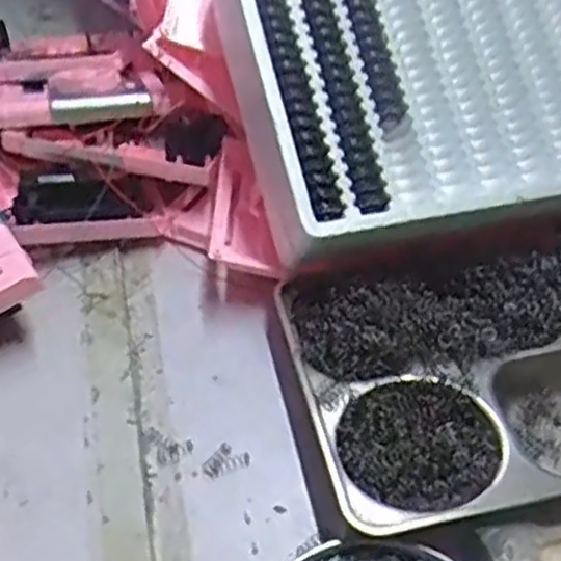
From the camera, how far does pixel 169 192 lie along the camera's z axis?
68.0 centimetres

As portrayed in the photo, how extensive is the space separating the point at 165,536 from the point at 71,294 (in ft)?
0.704

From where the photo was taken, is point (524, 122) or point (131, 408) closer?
point (131, 408)

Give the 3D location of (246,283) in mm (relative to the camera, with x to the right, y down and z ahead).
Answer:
(-26, 3, 616)

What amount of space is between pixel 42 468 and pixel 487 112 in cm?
40.1

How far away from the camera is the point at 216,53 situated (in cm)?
63.9

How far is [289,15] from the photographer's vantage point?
0.569 m

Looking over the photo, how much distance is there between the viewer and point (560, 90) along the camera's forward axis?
598 millimetres

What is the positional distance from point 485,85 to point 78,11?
0.521 meters

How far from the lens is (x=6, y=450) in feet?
1.651

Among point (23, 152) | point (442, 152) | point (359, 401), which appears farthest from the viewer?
point (23, 152)

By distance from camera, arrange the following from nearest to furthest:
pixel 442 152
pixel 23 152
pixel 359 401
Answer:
pixel 359 401 → pixel 442 152 → pixel 23 152

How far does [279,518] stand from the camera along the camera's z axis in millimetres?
464

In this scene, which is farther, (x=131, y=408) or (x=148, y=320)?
(x=148, y=320)

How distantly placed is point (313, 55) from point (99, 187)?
19.1cm

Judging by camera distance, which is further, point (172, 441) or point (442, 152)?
point (442, 152)

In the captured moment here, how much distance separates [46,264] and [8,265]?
78 millimetres

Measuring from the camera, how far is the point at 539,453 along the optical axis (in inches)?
19.13

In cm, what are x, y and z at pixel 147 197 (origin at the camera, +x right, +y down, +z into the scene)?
(-10.8, -6.6, 65.2)

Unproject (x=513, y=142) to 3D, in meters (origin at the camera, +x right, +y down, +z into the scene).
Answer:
(0.175, -0.103, 0.582)

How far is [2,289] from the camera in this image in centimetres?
52.4

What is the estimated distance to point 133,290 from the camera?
61.2cm
